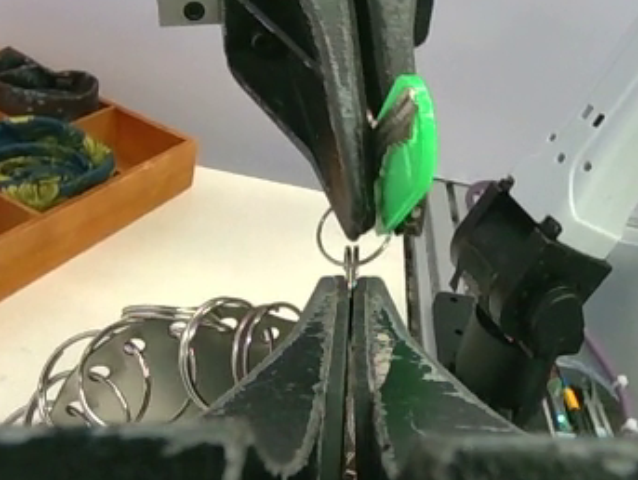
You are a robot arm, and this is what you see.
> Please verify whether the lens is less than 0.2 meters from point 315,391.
Yes
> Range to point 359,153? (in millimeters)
149 millimeters
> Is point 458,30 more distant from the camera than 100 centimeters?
No
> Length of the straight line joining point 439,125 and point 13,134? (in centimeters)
39.9 centimeters
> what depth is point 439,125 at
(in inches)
29.0 inches
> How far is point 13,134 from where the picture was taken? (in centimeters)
55.6 centimeters
